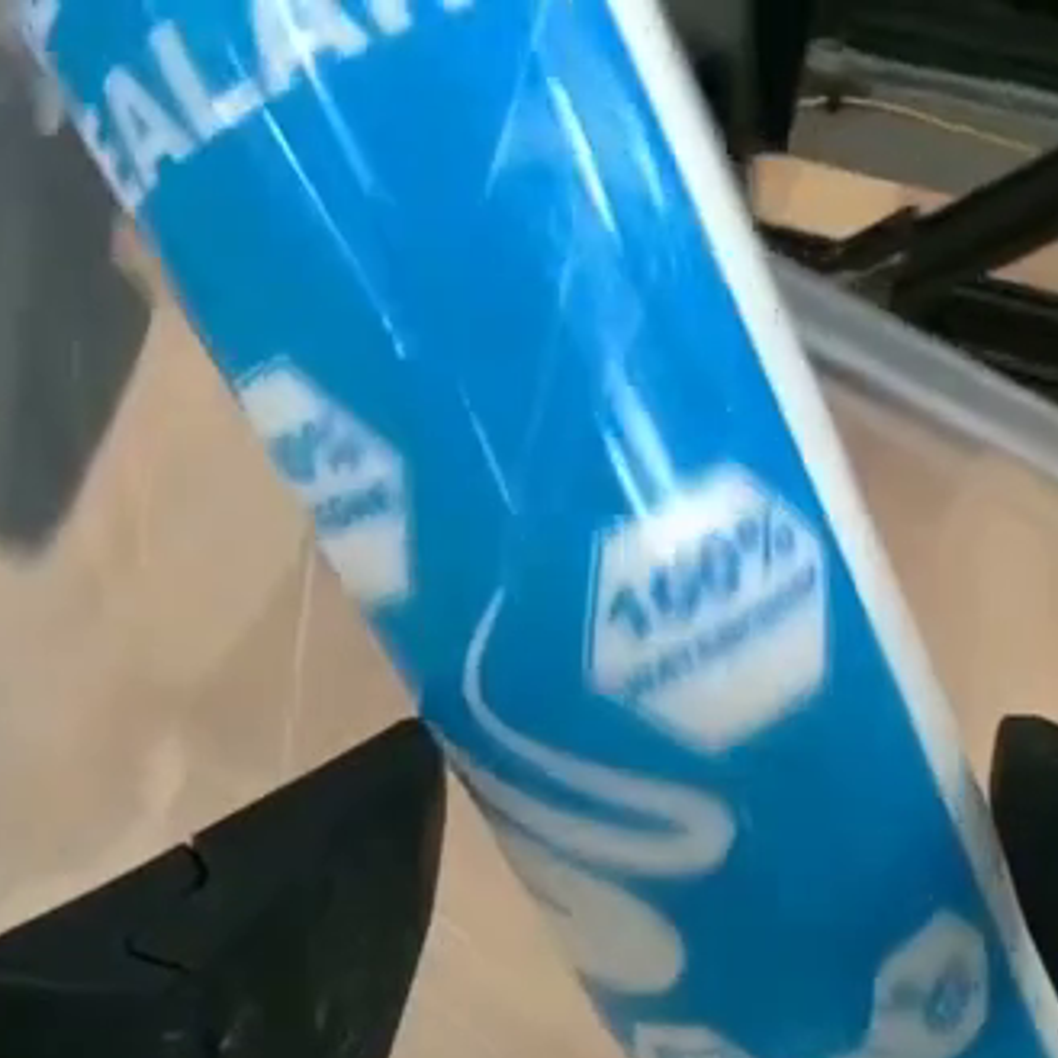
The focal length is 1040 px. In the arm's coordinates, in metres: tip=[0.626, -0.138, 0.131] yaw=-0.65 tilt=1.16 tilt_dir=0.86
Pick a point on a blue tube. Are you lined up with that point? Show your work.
Blue tube: at (419, 178)
Spot straight below the gripper: (729, 769)
Gap right in the image ≈ -0.033 m
Gap up in the image ≈ 0.009 m
Image right, in the arm's axes = (cos(yaw), sin(yaw)) = (cos(-0.65), sin(-0.65)) = (0.796, -0.605)
Image up, in the arm's axes = (-sin(yaw), cos(yaw)) = (0.605, 0.796)
Move = gap right × image right + gap up × image up = -0.033 × (0.796, -0.605) + 0.009 × (0.605, 0.796) = (-0.021, 0.027) m
New position = tip + move = (0.626, -0.138) + (-0.021, 0.027) = (0.605, -0.111) m
Distance to move = √((-0.021)² + 0.027²) = 0.034 m
Lined up (within 0.02 m)? 0.034 ≥ 0.02, so no
